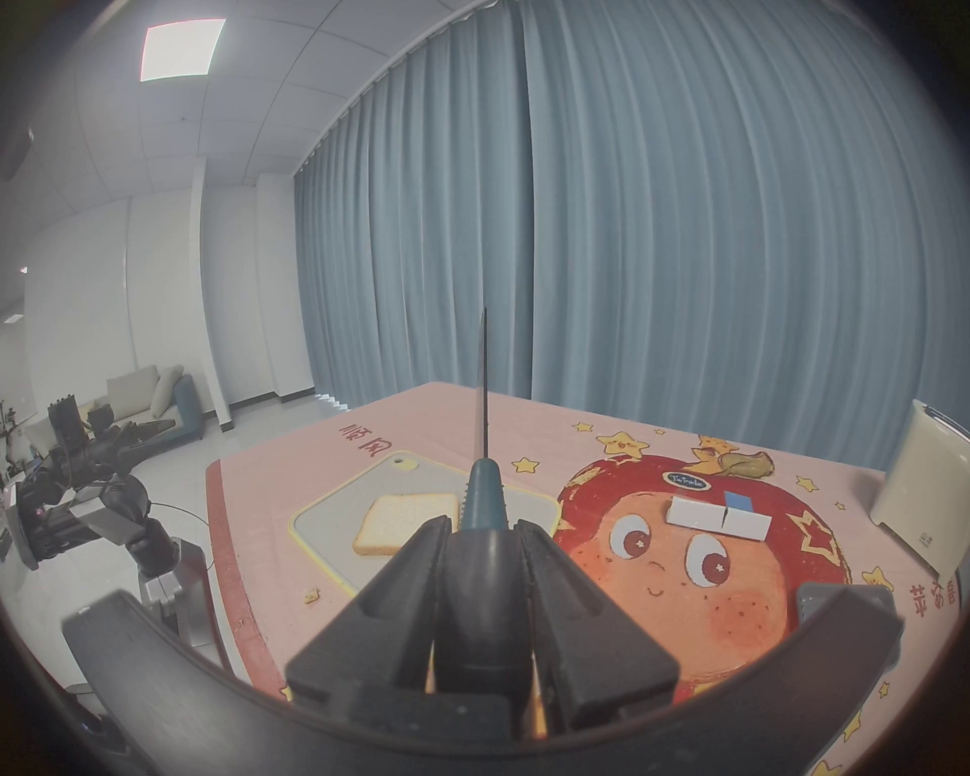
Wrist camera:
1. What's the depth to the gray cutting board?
23.1 centimeters
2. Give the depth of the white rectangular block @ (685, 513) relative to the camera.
21.4 centimeters
